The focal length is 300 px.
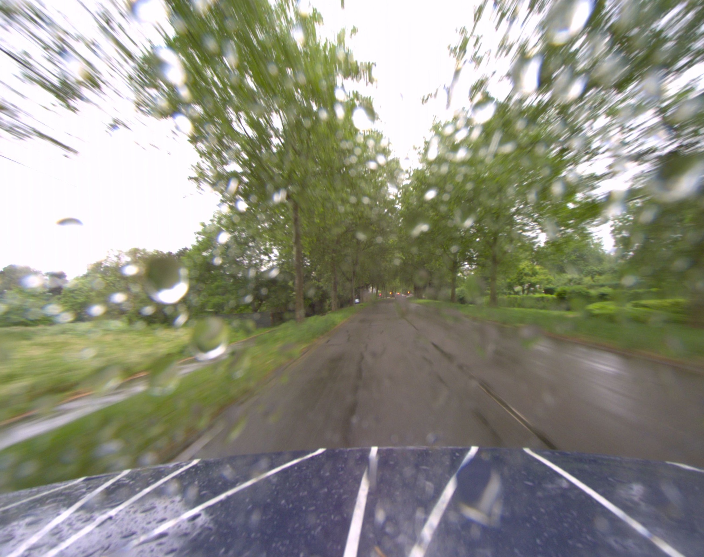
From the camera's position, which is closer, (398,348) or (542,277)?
(398,348)

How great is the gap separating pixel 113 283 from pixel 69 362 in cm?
6026

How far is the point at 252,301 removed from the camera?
114 feet

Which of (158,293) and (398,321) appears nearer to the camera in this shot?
(398,321)

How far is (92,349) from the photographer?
17.9m

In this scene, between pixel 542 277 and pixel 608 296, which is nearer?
pixel 608 296

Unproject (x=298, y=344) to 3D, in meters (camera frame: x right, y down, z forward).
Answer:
(-1.70, 2.16, 9.70)

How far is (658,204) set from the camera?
582 inches

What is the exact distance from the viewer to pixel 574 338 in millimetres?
7899

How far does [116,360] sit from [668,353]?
16.9 m

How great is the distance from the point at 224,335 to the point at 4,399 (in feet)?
43.2

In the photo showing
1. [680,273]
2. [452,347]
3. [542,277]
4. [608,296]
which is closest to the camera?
[452,347]

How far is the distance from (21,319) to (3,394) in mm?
40638

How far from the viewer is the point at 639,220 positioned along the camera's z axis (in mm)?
14934

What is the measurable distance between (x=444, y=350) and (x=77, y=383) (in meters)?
12.4

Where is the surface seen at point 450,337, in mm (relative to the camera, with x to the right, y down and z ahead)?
(3547, 2107, 10209)

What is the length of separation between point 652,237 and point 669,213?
2.64 m

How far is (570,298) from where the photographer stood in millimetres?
28619

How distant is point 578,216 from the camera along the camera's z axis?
12.5 m

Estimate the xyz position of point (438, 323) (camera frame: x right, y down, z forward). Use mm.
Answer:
(4535, 2327, 14864)

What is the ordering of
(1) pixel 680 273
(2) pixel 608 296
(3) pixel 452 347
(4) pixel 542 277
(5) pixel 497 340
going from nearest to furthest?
(3) pixel 452 347 → (5) pixel 497 340 → (1) pixel 680 273 → (2) pixel 608 296 → (4) pixel 542 277

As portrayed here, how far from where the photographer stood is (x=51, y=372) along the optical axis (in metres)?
12.2

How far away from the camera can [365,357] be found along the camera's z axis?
7780mm
